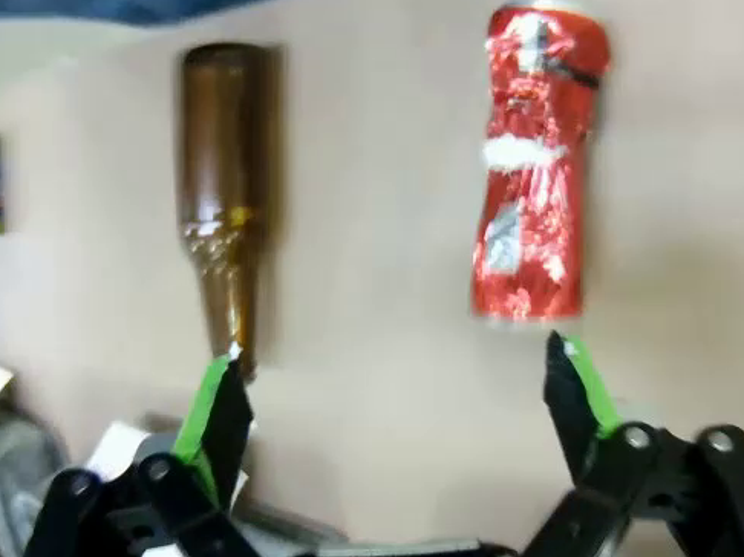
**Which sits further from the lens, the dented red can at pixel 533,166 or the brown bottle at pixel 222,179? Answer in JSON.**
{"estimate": "brown bottle"}

